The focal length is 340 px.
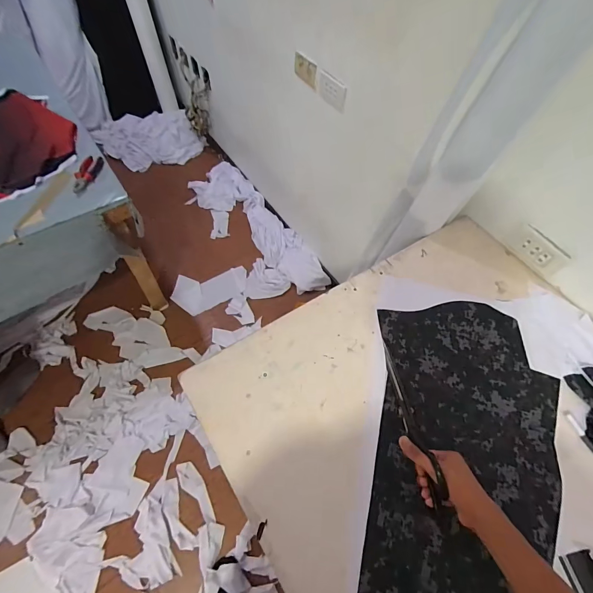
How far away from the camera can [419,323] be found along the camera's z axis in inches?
27.64

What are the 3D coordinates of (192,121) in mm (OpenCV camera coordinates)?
(-639, -1074, 2058)

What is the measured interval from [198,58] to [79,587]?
2326mm

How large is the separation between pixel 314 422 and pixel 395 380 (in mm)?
166

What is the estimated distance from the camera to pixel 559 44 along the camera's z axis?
19.90 inches

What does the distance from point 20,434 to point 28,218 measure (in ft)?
2.865

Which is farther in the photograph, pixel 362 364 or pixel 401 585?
pixel 362 364

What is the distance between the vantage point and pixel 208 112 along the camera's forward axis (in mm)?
2004

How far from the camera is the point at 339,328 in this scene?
0.681 metres

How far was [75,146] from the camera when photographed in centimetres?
108.5

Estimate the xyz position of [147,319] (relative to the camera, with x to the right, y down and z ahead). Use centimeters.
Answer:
(-68.6, 10.7, 154.5)

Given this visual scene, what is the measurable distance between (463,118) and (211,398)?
0.698m

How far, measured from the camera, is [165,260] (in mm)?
1778

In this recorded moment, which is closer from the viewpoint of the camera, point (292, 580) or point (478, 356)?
point (292, 580)

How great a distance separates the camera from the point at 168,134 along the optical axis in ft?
7.106

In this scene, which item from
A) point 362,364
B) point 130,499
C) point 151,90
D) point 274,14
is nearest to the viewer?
point 362,364

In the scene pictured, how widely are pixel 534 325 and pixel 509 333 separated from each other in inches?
2.41

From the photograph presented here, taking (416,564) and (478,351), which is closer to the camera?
(416,564)

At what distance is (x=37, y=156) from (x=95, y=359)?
816 millimetres

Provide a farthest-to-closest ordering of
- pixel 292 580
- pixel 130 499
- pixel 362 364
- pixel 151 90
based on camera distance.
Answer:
pixel 151 90 > pixel 130 499 > pixel 362 364 > pixel 292 580

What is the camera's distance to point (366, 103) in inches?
40.05

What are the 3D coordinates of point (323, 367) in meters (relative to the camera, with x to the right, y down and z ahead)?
(0.052, 0.136, 0.639)

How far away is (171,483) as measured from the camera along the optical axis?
122.9 centimetres
